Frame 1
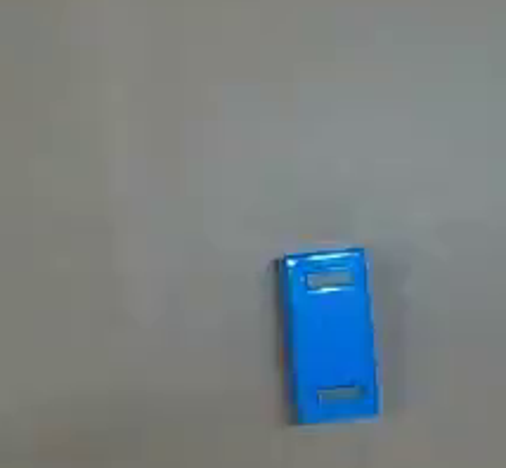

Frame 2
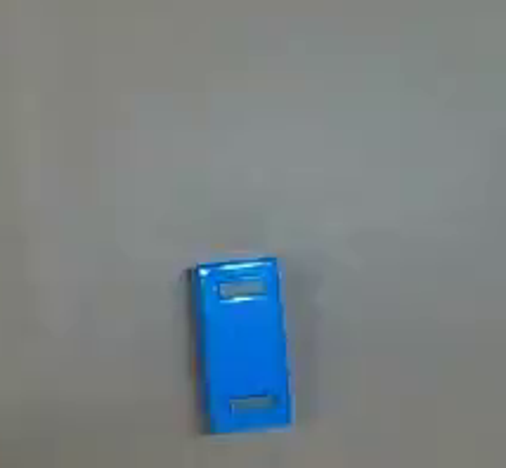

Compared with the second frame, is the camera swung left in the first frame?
Yes
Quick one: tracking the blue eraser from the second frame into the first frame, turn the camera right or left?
Right
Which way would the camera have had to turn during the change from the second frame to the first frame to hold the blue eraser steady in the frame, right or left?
Right
